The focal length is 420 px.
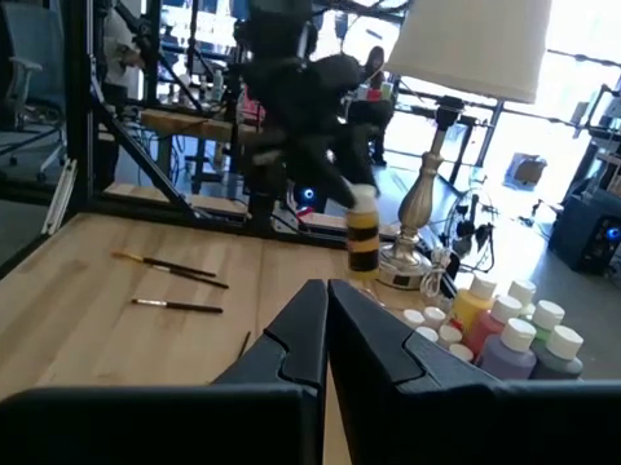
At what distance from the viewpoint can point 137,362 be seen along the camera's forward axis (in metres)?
0.496

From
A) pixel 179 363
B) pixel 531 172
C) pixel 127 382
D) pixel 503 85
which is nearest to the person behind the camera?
pixel 127 382

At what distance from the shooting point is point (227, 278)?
0.707 metres

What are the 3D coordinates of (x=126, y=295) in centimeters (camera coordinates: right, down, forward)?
(-27.3, 9.3, 61.0)

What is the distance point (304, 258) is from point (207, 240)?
193 mm

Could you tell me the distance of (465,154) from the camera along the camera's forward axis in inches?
188.52

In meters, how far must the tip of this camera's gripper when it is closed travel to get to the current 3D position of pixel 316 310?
0.025

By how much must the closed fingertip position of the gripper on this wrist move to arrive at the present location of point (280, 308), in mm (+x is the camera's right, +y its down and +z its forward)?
(-55, 101, 550)

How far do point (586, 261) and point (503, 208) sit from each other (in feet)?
3.600

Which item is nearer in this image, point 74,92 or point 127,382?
point 127,382

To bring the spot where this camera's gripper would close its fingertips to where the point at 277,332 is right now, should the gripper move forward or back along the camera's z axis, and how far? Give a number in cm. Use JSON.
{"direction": "back", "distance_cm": 3.5}

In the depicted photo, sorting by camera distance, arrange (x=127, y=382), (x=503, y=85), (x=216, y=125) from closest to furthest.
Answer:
(x=127, y=382) → (x=503, y=85) → (x=216, y=125)

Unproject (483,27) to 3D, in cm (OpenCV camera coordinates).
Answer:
(25.1, -29.9, 61.6)

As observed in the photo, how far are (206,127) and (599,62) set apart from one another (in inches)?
158.05

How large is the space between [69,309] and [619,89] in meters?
4.535

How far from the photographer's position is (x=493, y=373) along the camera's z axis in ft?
1.410

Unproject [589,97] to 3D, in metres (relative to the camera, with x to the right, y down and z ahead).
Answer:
(2.646, -1.285, 4.063)

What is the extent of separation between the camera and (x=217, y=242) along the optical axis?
817mm

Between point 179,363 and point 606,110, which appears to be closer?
point 179,363

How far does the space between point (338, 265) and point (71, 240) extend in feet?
1.599

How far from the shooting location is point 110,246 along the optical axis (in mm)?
726

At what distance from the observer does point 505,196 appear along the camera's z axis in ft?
14.957

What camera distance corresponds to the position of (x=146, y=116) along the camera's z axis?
1732 millimetres

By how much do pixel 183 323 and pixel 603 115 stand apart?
172.09 inches

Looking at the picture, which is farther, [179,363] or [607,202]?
[607,202]

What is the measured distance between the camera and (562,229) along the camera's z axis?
3573mm

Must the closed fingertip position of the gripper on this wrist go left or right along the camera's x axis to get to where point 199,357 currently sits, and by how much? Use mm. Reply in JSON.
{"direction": "left", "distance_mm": 146}
